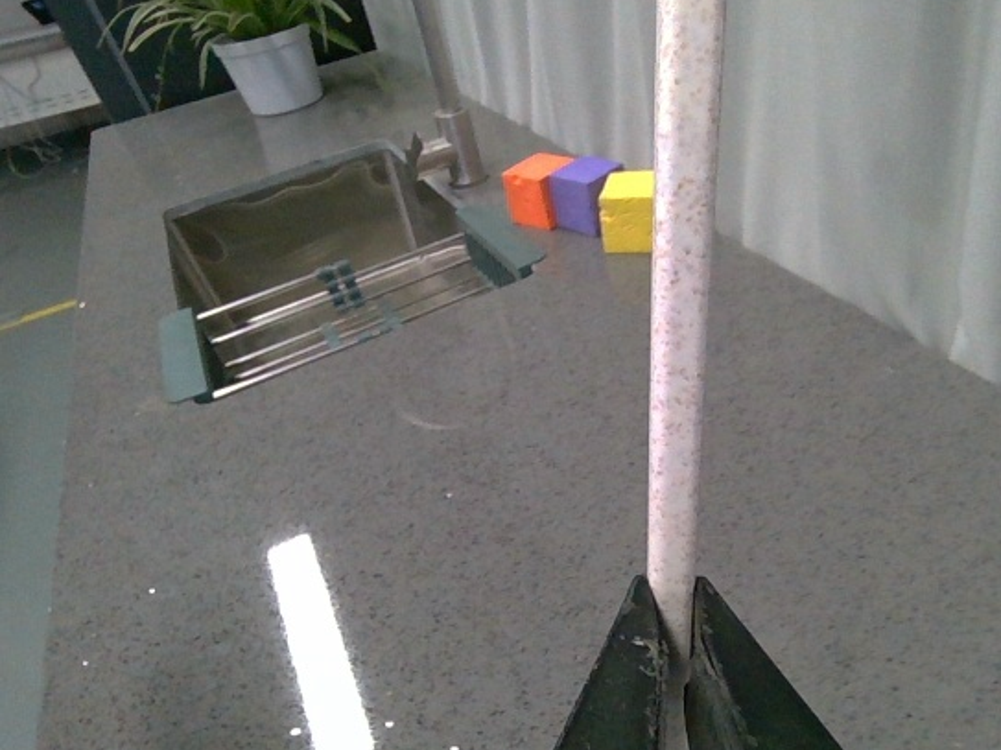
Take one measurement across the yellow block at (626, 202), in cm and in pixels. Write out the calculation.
Real span ≈ 7.9 cm
Endpoints: (626, 172), (626, 251)
Span in pixels = 251 − 172 = 79 px
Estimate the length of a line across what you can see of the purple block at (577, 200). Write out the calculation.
Real span ≈ 7.8 cm
Endpoints: (569, 228), (590, 157)
Span in pixels = √((590 − 569)² + (228 − 157)²) = 74 px
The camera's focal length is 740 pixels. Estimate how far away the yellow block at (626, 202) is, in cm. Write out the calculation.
Depth = focal length × real span / span in pixels = 740 × 7.9 / 79 = 74.0 cm
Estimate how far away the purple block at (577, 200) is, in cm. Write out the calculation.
Depth = focal length × real span / span in pixels = 740 × 7.8 / 74 = 78.0 cm
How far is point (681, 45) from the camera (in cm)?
7.3
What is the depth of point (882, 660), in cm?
36.9
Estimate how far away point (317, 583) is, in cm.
47.3
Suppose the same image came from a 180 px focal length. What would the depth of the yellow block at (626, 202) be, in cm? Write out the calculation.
Depth = focal length × real span / span in pixels = 180 × 7.9 / 79 = 18.0 cm
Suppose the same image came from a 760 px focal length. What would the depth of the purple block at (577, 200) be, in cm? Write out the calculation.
Depth = focal length × real span / span in pixels = 760 × 7.8 / 74 = 80.1 cm
